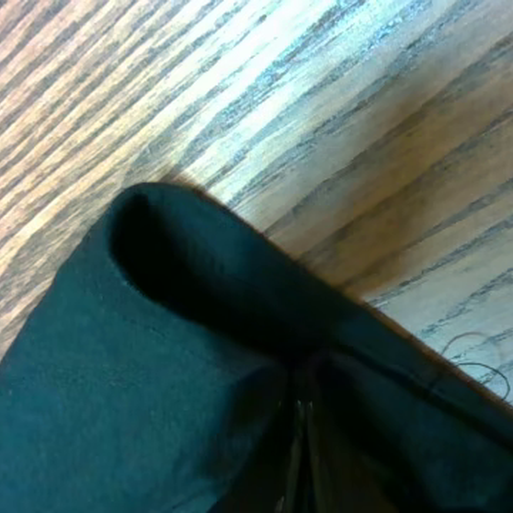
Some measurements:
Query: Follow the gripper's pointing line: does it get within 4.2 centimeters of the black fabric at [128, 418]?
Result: nope
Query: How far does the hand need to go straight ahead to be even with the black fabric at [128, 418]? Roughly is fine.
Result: around 3 centimeters
